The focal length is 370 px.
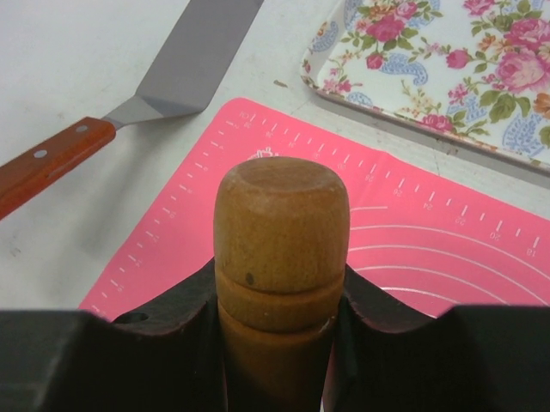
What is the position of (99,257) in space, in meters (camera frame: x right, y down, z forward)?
(-0.120, 0.035, 0.258)

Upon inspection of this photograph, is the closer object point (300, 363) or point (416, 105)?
point (300, 363)

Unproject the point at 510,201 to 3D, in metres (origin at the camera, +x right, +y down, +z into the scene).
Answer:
(0.132, -0.003, 0.203)

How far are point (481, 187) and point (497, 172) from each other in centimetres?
1.3

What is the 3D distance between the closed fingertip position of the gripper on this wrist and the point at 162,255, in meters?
0.123

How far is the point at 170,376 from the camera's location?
0.058 meters

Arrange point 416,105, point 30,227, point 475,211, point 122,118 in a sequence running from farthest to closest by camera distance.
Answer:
point 30,227 > point 122,118 > point 416,105 > point 475,211

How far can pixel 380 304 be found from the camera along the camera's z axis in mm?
83

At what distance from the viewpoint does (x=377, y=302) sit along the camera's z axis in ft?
0.276

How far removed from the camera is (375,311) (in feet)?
0.257

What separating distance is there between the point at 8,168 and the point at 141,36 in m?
0.186

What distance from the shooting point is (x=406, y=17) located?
264 millimetres

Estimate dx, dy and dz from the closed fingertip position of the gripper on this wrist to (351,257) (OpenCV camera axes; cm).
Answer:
(4.3, 1.1, 6.5)

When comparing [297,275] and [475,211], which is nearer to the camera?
[297,275]

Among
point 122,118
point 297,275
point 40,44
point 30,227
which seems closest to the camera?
point 297,275

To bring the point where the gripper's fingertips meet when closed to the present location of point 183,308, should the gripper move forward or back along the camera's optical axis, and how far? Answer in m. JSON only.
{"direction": "back", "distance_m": 0.069}

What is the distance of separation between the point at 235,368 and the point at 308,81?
20.7 centimetres

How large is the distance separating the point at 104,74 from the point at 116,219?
5.65 inches

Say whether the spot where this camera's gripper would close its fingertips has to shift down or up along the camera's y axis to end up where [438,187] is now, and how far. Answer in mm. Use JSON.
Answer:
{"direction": "up", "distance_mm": 29}

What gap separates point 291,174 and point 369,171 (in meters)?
0.171

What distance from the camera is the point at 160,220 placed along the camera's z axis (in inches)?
10.08

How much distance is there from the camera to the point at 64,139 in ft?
0.738

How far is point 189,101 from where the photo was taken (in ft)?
0.951

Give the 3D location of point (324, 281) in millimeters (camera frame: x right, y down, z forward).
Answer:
(9, 14, 69)

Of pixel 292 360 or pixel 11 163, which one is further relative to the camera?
pixel 11 163

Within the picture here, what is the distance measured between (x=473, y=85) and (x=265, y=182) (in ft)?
0.722

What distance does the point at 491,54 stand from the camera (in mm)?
236
